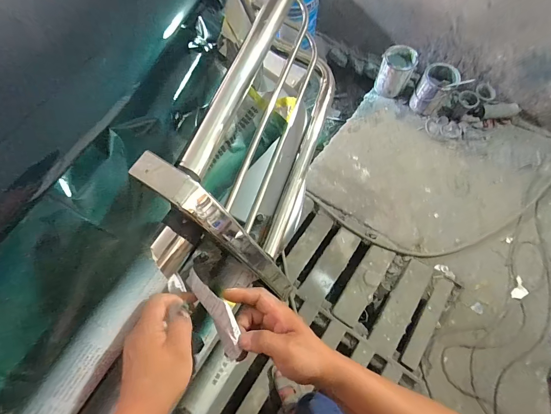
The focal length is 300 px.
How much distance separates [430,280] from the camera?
4.450ft

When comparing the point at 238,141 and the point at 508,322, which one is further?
the point at 508,322

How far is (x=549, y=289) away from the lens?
1.386m

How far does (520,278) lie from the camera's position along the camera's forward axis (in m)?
1.402

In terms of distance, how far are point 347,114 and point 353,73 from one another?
0.279 m

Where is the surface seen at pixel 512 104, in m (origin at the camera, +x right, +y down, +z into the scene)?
(1.282, -0.553, 1.619)

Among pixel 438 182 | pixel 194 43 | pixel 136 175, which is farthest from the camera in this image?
pixel 438 182

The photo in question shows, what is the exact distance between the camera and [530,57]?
53.09 inches

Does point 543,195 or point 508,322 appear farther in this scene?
point 543,195

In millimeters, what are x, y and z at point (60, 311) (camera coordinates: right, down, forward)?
(-281, 137, 392)

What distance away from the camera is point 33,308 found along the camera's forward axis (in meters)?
0.371

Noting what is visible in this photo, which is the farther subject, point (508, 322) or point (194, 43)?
point (508, 322)

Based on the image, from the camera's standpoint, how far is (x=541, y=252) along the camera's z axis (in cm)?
146.0

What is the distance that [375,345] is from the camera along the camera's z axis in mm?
1255

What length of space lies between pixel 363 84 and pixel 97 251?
184.3cm

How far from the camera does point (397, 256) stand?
4.555ft

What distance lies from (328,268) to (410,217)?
1.674 feet

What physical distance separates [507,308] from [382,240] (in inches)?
24.76

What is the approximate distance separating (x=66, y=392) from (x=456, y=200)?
1685mm

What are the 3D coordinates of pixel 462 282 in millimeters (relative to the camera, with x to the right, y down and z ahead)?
(854, 343, 1368)

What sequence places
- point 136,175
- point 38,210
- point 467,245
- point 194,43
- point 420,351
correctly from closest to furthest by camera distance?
point 136,175 → point 38,210 → point 194,43 → point 420,351 → point 467,245

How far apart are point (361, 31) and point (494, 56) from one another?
2.206 feet

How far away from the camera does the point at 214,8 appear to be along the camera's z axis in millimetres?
494
